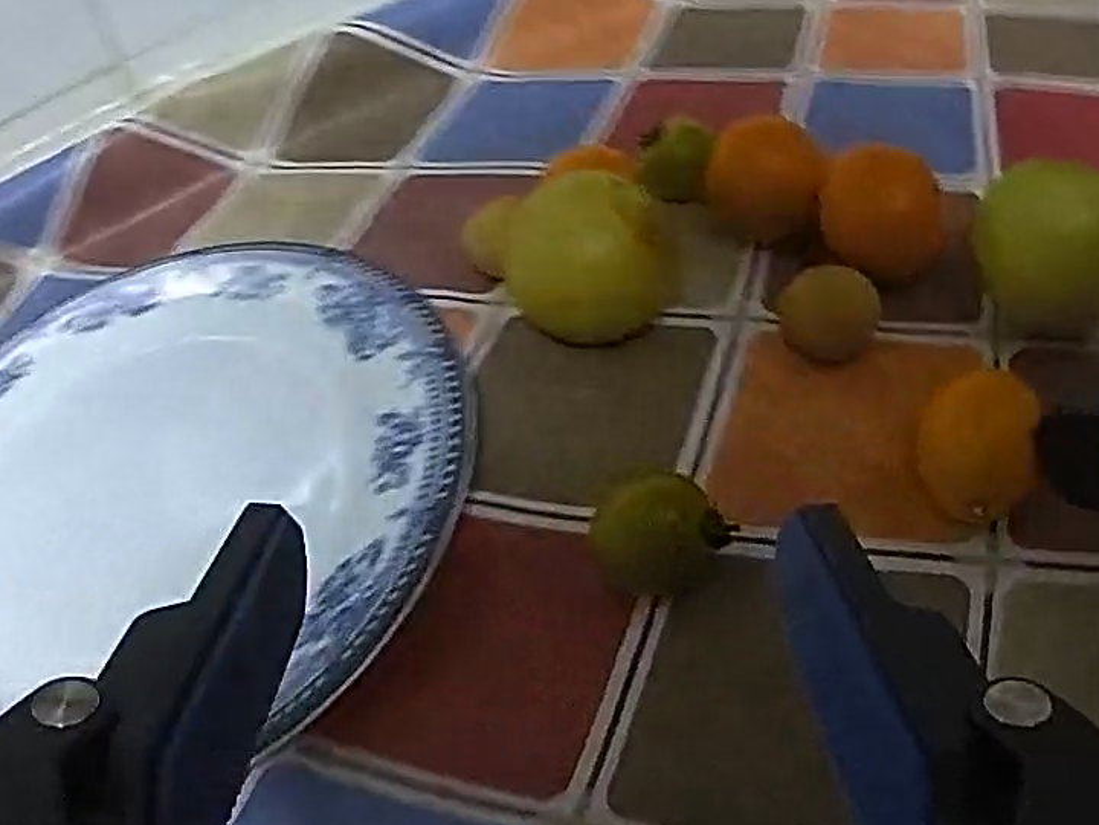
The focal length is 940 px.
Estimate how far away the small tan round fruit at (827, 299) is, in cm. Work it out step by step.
True size: about 2.7 cm
Opposite edges: (827, 265), (827, 362)
Size in the image = 362 - 265 = 97 px
Depth = focal length * true size / size in the image = 940 * 2.7 / 97 = 26.2 cm
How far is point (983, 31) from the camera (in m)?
0.388
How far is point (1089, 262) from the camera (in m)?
0.219
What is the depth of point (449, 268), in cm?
32.5
